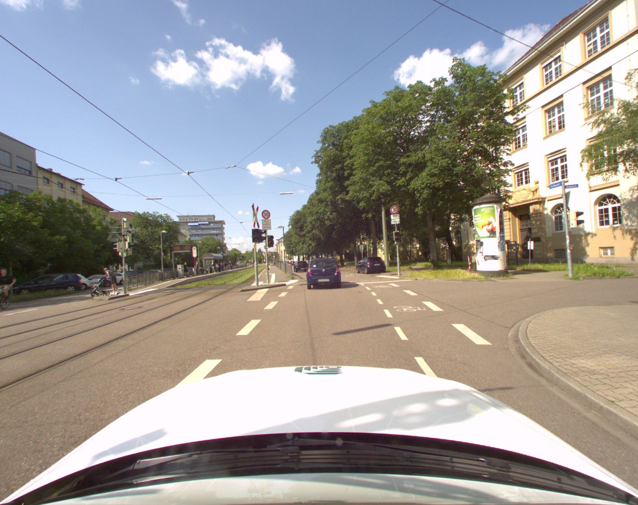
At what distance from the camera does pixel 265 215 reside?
18840 mm

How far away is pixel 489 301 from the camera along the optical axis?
9195 mm

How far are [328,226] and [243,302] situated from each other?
3000cm

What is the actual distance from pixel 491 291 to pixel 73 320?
46.8 feet

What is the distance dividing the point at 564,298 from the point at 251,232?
15.5 m

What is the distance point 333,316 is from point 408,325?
196 centimetres

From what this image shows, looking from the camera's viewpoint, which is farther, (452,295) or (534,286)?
(534,286)

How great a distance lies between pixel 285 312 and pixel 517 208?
2921cm

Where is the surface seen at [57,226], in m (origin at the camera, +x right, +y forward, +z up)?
(-25.30, 27.54, 2.44)

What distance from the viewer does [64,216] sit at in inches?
1286

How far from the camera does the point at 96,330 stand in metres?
6.79

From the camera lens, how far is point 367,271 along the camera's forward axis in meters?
24.4

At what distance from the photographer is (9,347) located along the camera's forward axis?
18.6ft

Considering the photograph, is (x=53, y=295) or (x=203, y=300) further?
(x=53, y=295)

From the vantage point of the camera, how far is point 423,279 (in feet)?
54.0

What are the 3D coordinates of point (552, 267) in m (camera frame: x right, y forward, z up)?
(14.21, 17.91, -0.94)

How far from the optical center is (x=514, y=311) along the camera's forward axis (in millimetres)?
7650

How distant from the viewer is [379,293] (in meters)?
11.5

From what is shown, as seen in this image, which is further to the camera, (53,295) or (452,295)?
(53,295)

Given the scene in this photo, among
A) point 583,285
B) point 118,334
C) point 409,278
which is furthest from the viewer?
point 409,278

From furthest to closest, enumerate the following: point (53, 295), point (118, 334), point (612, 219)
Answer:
point (612, 219), point (53, 295), point (118, 334)

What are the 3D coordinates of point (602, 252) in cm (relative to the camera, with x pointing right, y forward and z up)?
(2048, 2131, 2)

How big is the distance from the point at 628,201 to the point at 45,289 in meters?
43.1
